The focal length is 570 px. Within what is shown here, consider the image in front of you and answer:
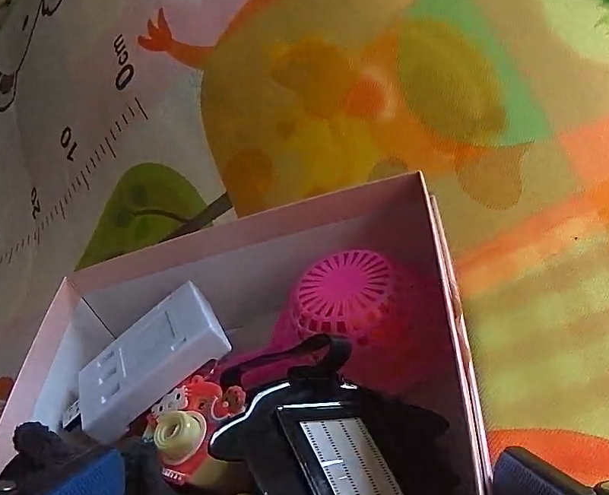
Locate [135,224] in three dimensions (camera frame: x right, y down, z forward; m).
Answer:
(-0.128, -0.019, 0.418)

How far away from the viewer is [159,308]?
0.26 meters

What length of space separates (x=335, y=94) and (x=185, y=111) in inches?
4.46

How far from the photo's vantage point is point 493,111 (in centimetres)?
28.0

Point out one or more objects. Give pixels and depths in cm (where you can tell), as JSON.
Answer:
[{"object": "colourful play mat", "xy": [566, 145], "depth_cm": 26.0}, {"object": "black tag", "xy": [337, 457]}, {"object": "white socket block", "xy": [147, 358], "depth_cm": 23.6}, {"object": "pink mesh basket", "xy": [353, 297]}]

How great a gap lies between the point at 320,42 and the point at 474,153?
11.2 cm

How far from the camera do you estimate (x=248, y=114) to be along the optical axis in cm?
35.0

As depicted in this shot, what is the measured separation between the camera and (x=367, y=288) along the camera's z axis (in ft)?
0.74

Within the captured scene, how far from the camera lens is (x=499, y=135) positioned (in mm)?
279

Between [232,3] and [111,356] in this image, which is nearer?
[111,356]

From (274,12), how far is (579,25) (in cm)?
18.1

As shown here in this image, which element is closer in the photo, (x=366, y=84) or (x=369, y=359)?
(x=369, y=359)

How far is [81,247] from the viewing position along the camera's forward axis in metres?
0.46

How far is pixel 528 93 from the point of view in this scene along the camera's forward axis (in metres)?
0.27

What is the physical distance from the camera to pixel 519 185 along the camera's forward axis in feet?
0.88

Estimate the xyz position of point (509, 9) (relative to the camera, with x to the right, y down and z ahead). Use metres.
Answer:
(0.108, -0.131, 0.272)

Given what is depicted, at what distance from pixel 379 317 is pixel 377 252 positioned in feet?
0.15

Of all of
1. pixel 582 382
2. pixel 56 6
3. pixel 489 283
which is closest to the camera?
pixel 582 382
